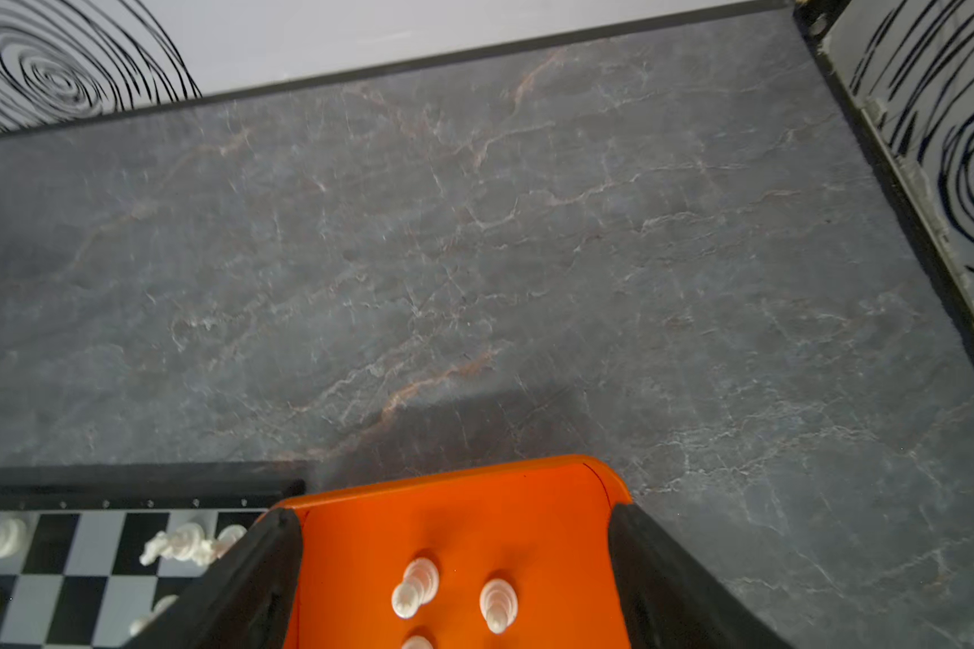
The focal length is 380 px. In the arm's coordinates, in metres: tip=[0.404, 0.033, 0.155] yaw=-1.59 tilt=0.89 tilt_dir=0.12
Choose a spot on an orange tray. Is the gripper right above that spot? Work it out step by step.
Orange tray: at (516, 520)
Where the gripper would land: (488, 501)
Gap right in the picture ≈ 0.015 m
Gap up in the picture ≈ -0.010 m
Picture right, in the arm's axes = (cos(yaw), sin(yaw)) = (cos(-1.59), sin(-1.59)) = (-0.019, -1.000)
Picture up, in the arm's axes = (-sin(yaw), cos(yaw)) = (1.000, -0.019)
Move = gap right * picture right + gap up * picture up = 0.015 * (-0.019, -1.000) + (-0.010) * (1.000, -0.019) = (-0.010, -0.015) m
New position = tip + move = (0.404, 0.033) + (-0.010, -0.015) = (0.394, 0.018) m
Length of the move = sqrt((-0.010)^2 + (-0.015)^2) = 0.018 m
Lined up (within 0.02 m)? 0.018 < 0.02, so yes
